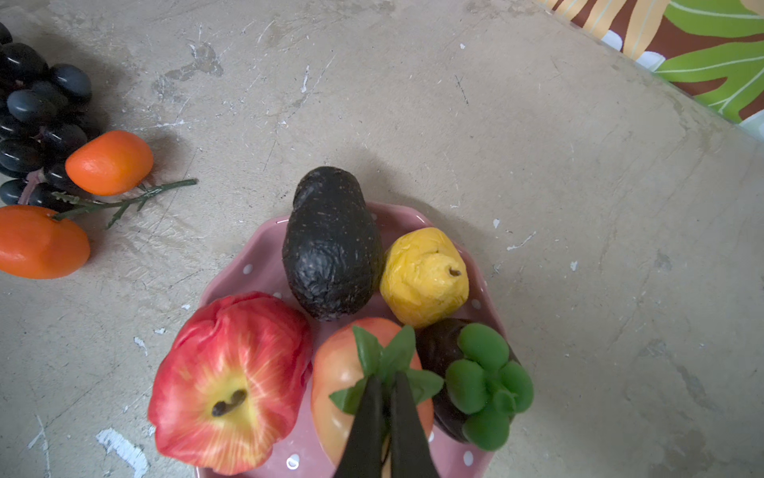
If a person looks straight into the lens, is the wrinkled red apple on their right side relative to the yellow lemon?
Answer:
yes
Dragging the mouse pointer from the yellow lemon to the wrinkled red apple in this image, which way would it move, left or right?
Answer:
left
